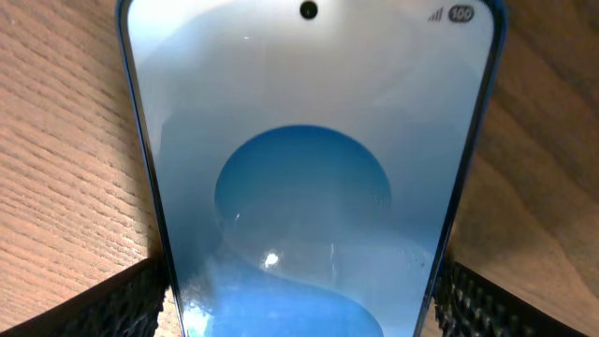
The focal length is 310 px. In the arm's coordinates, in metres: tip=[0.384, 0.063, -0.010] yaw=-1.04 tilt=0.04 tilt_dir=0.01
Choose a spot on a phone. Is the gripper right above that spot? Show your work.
Phone: pixel (309, 187)
Going straight down, the gripper lands at: (298, 276)
Gap right in the picture: about 0.002 m
Gap up in the picture: about 0.036 m
Picture right, in the arm's axes = (cos(yaw), sin(yaw)) = (cos(-1.04), sin(-1.04)) = (0.506, -0.862)
Picture up, in the arm's axes = (-sin(yaw), cos(yaw)) = (0.862, 0.506)
Move = gap right * picture right + gap up * picture up = 0.002 * (0.506, -0.862) + 0.036 * (0.862, 0.506) = (0.032, 0.016) m
Goal = tip + move = (0.384, 0.063) + (0.032, 0.016) = (0.416, 0.079) m
Distance to move = sqrt(0.032^2 + 0.016^2) = 0.036 m
Lined up (within 0.02 m)? 0.036 >= 0.02, so no
